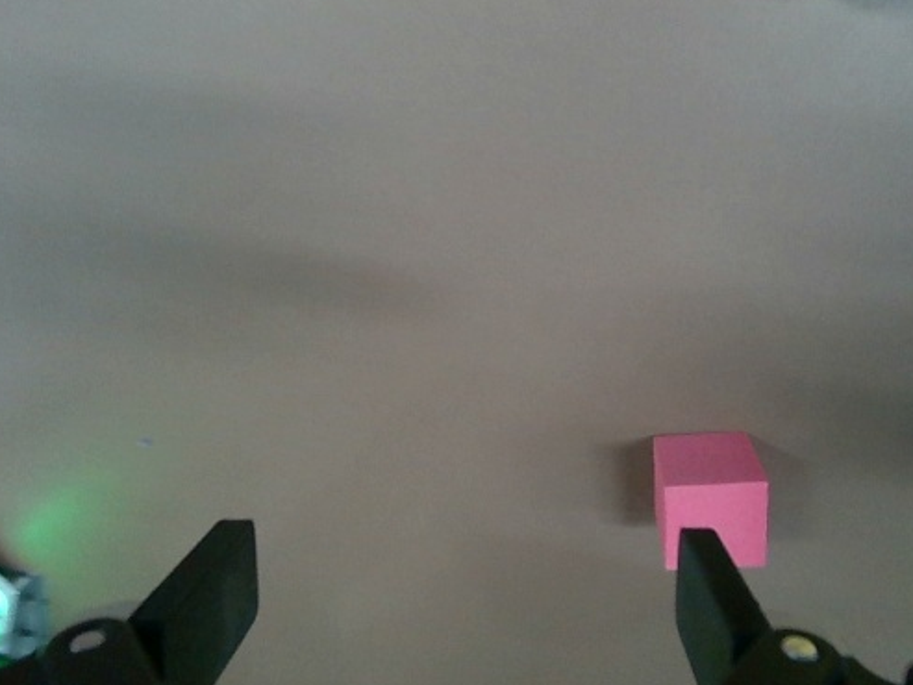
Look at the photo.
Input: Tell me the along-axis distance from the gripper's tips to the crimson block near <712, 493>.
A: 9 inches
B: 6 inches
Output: A
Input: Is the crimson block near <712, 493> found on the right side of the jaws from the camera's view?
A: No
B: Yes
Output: B
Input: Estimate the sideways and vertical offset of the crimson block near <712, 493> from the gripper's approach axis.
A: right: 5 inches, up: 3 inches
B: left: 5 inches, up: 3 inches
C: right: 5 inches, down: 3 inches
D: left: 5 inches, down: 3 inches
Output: C
